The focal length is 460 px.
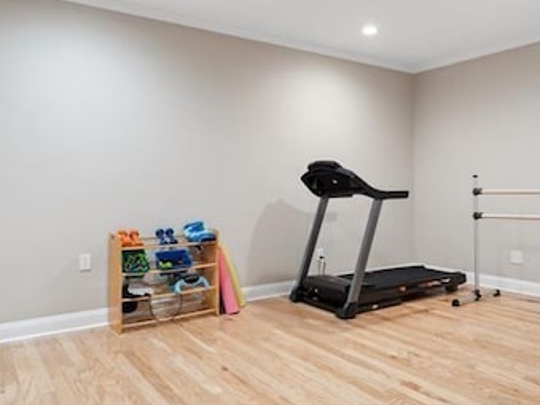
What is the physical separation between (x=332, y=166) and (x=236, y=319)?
150 cm

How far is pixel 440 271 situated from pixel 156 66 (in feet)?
11.2

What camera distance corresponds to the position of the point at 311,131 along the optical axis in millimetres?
4797

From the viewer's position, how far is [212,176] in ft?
13.9

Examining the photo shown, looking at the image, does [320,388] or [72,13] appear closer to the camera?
[320,388]

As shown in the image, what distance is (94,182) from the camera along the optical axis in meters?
3.72

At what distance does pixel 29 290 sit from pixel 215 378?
170 centimetres

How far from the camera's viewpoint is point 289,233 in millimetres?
4665

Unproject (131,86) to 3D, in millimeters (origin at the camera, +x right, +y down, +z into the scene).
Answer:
(-1110, -947, 3864)

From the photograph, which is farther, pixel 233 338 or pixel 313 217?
pixel 313 217

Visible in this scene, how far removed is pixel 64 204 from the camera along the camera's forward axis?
11.9 feet

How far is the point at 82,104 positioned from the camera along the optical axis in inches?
145

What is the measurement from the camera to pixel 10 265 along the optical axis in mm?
3440

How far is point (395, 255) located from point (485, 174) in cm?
142

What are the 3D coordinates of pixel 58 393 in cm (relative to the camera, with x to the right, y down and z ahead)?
(-107, 97, 251)

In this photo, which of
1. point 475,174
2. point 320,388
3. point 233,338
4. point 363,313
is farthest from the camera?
point 475,174

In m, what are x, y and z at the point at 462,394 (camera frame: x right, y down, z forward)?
(0.98, 0.97, 2.27)

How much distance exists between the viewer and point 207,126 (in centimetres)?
421

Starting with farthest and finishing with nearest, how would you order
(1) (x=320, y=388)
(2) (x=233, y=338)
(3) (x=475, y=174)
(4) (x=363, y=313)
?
(3) (x=475, y=174), (4) (x=363, y=313), (2) (x=233, y=338), (1) (x=320, y=388)

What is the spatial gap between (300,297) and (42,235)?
2.17 metres

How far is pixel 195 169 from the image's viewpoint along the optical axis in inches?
164

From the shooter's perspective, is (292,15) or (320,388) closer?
(320,388)

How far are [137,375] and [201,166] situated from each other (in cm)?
197
